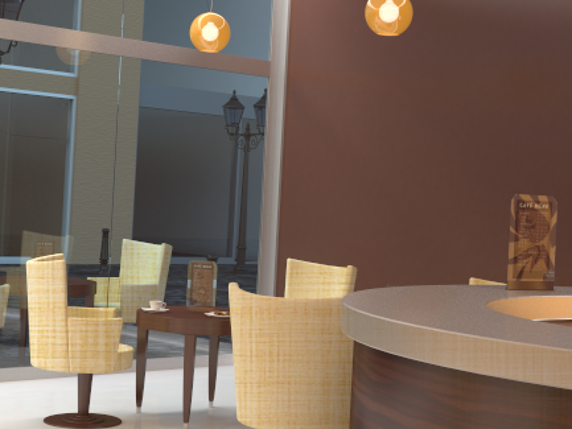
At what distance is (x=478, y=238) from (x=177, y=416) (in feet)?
8.38

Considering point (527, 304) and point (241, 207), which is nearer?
point (527, 304)

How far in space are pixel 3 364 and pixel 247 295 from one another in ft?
12.1

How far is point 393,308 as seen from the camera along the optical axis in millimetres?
3851

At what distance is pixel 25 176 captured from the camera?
8700 mm

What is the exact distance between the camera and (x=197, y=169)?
9754 mm

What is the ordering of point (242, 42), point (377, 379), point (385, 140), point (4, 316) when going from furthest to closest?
point (242, 42) → point (385, 140) → point (4, 316) → point (377, 379)

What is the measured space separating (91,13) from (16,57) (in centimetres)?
74

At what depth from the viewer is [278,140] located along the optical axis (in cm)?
1027

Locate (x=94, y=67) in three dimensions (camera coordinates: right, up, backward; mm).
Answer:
(-1476, 1132, -9045)

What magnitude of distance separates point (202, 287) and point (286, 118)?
2.95 meters

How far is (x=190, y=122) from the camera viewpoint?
31.8 ft

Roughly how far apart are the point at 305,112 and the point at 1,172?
274cm

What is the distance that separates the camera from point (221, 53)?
32.3ft

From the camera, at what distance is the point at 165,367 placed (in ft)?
31.5

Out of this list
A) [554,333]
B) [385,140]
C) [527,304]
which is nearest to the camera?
[554,333]

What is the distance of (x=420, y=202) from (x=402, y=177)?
29 centimetres

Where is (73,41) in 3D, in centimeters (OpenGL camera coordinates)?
(-161, 131, -890)

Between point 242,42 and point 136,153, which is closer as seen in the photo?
point 136,153

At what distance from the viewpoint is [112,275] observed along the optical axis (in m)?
9.25

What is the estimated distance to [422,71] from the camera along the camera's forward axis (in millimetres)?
9043

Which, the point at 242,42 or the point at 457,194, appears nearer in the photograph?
the point at 457,194

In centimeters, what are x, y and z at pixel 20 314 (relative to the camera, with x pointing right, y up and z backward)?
(-196, -74, -872)
